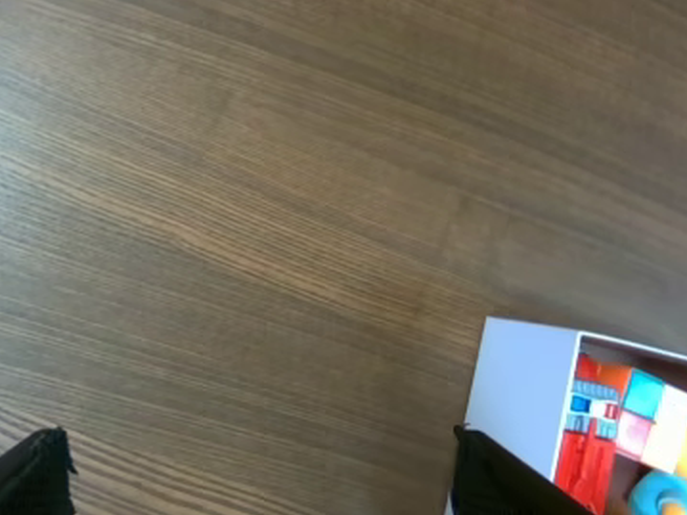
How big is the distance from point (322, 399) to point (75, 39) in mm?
263

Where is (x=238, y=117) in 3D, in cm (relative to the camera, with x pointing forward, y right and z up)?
(37.5, -6.5, 8.6)

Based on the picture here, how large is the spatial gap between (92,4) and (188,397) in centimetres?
24.1

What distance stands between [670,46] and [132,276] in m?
0.406

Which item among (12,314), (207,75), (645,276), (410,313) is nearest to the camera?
(12,314)

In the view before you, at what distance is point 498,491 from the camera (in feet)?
0.266

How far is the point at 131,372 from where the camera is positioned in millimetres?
353

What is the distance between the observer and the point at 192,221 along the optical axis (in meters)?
0.366

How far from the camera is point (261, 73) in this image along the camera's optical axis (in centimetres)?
38.0

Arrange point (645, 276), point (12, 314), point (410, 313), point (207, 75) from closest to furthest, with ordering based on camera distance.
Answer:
point (12, 314) < point (207, 75) < point (410, 313) < point (645, 276)

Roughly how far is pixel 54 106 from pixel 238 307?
16.1 cm

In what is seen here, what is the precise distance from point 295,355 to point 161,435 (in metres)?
0.093

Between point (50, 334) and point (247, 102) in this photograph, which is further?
point (247, 102)

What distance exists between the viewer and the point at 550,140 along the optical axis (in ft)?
1.437

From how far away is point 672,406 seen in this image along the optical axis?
1.309 feet

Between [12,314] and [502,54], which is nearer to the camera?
[12,314]

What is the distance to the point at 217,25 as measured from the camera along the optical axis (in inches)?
14.67

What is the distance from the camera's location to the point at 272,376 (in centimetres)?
37.8

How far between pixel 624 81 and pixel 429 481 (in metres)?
0.305

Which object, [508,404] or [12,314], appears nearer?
[12,314]

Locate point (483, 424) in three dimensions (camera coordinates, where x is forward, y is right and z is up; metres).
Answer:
(0.393, 0.083, -0.101)

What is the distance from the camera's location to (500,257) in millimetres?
425

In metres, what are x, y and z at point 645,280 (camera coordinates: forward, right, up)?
(0.458, 0.207, -0.015)
